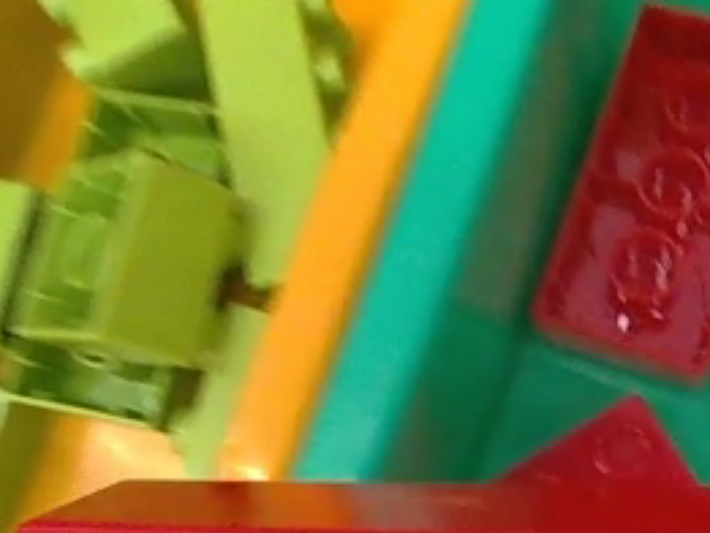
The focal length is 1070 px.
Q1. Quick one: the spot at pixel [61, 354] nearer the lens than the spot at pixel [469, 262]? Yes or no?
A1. no

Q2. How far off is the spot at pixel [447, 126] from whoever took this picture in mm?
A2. 142

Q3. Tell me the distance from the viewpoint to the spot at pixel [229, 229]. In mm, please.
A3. 191

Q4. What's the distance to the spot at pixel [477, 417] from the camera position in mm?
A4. 181

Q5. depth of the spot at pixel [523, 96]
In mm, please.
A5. 145

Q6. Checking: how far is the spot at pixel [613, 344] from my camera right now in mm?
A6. 185

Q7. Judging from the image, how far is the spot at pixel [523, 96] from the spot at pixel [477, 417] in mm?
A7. 61

